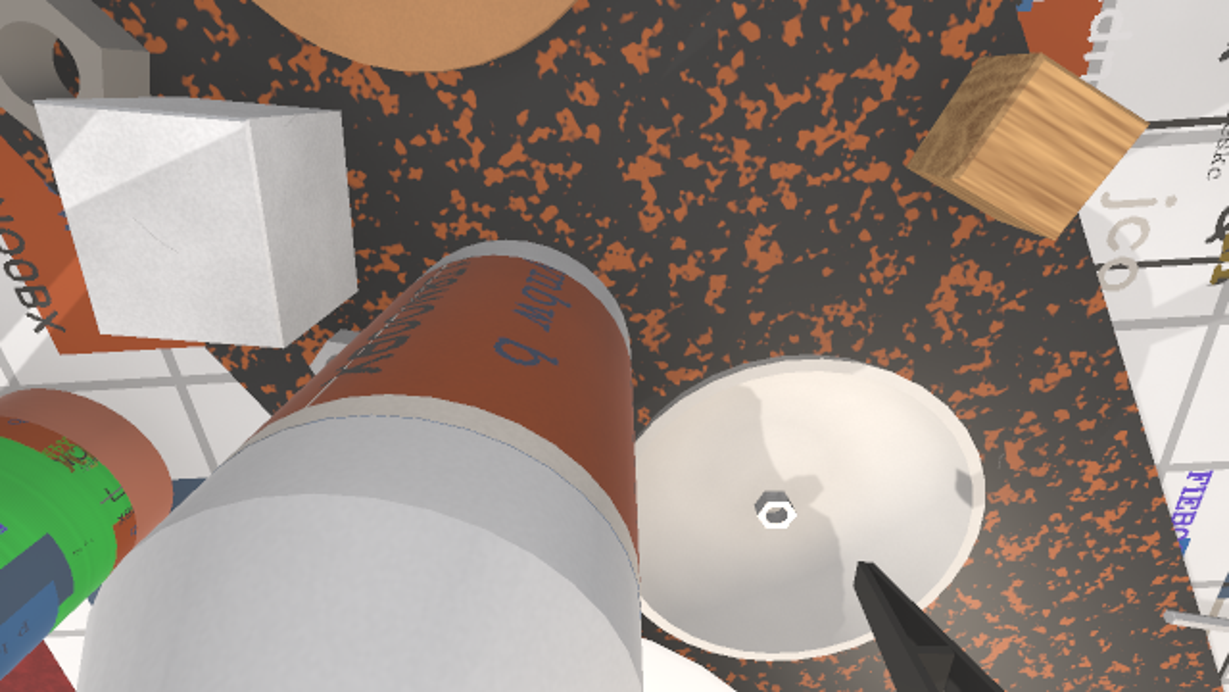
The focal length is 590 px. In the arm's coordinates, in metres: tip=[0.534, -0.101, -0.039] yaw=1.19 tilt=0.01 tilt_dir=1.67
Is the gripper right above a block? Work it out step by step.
Block: at (1026, 141)
Where the gripper would land: (660, 496)
Error right in the picture: about 0.068 m
Error up in the picture: about 0.096 m
Picture right, in the arm's axes = (cos(yaw), sin(yaw)) = (cos(1.19), sin(1.19)) = (0.372, 0.928)
Picture up, in the arm's axes = (-sin(yaw), cos(yaw)) = (-0.928, 0.372)
Move = error right * picture right + error up * picture up = 0.068 * (0.372, 0.928) + 0.096 * (-0.928, 0.372) = (-0.064, 0.099) m
Goal = tip + move = (0.534, -0.101) + (-0.064, 0.099) = (0.470, -0.002) m
Distance to move = sqrt((-0.064)^2 + 0.099^2) = 0.118 m
Lined up (within 0.02 m)? 0.118 >= 0.02, so no
